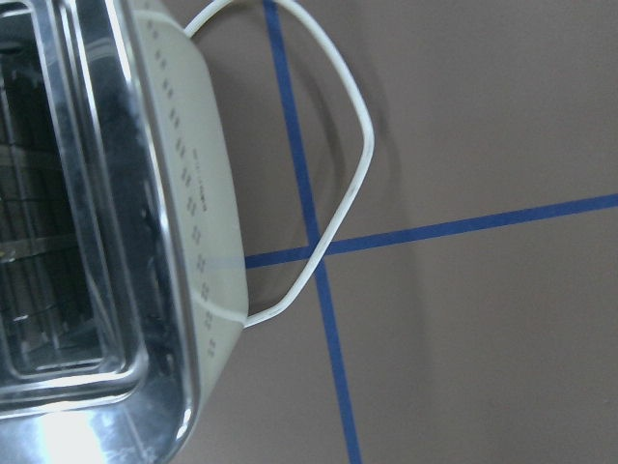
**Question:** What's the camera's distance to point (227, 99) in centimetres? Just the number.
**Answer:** 35.3

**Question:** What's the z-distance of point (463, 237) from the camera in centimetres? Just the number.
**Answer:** 35.6

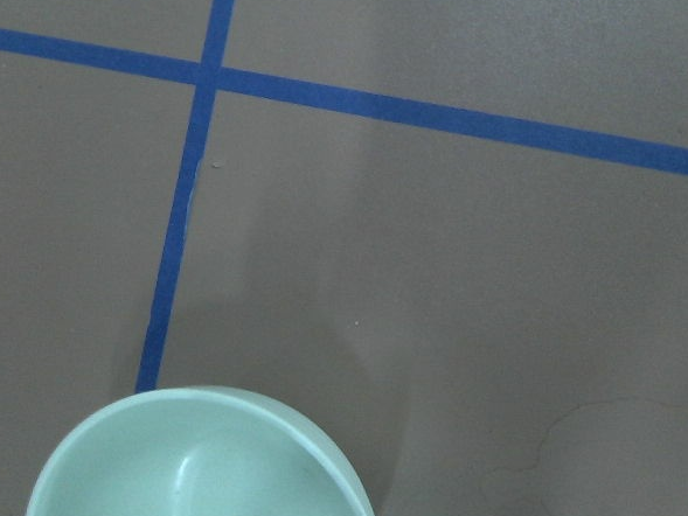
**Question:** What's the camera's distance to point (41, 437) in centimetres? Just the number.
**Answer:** 26.0

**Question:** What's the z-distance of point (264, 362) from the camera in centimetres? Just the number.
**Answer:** 23.8

